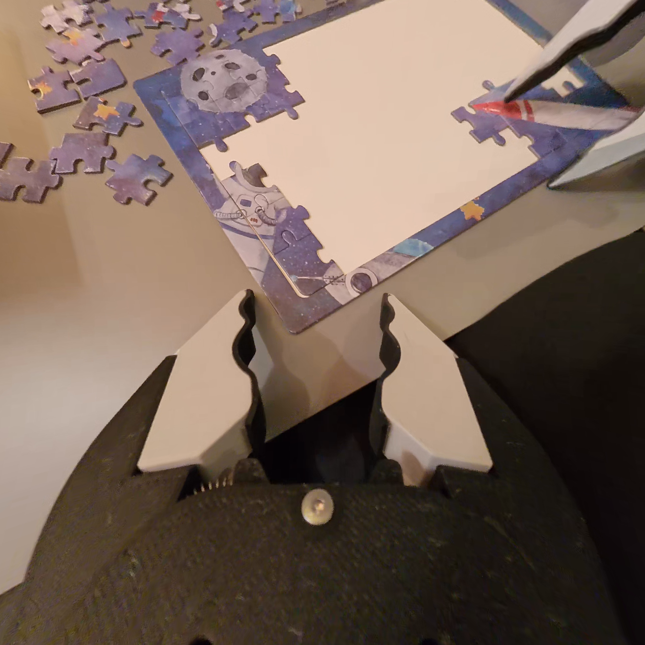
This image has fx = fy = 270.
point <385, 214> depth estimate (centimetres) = 16.8
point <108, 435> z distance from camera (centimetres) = 6.6
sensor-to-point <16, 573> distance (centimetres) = 11.3
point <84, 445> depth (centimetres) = 12.7
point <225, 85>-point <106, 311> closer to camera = point <106, 311>
